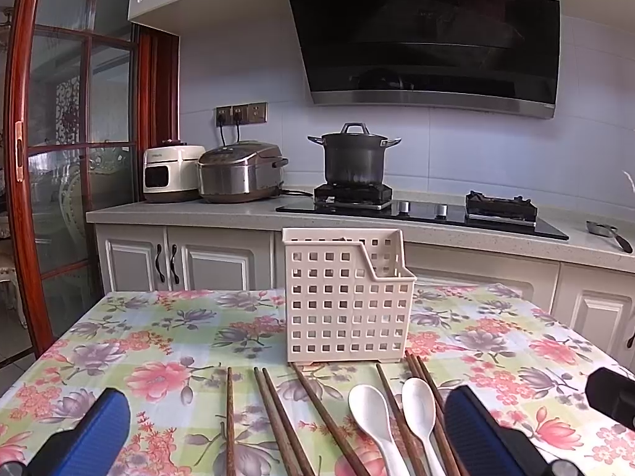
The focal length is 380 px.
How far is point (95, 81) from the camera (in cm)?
135.6
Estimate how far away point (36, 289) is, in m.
1.226
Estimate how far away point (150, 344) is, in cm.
49.3
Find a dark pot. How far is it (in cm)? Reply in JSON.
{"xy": [351, 155], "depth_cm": 108.5}
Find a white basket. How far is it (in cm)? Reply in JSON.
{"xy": [348, 281], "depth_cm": 40.7}
